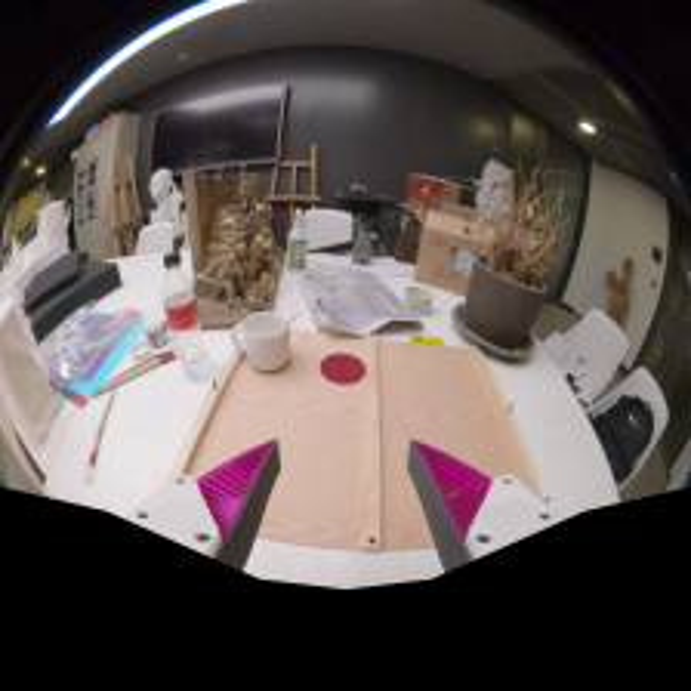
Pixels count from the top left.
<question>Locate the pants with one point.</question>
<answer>not in the image</answer>
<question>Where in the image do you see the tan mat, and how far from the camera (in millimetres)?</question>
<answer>340,433, 408 millimetres</answer>
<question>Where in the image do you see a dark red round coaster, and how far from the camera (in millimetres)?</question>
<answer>343,368, 532 millimetres</answer>
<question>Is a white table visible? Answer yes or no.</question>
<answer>yes</answer>
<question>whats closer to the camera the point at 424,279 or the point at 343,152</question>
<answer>point at 424,279</answer>
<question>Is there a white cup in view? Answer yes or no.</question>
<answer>yes</answer>
